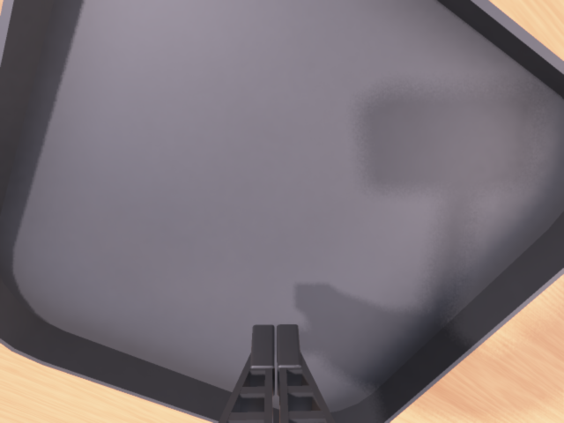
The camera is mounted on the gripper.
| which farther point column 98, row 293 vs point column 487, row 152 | point column 98, row 293 |
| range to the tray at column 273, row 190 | 16 cm |
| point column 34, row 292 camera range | 19 cm |
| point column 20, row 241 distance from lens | 18 cm |
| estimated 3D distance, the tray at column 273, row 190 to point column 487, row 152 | 10 cm |
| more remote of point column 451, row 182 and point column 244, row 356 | point column 244, row 356 |
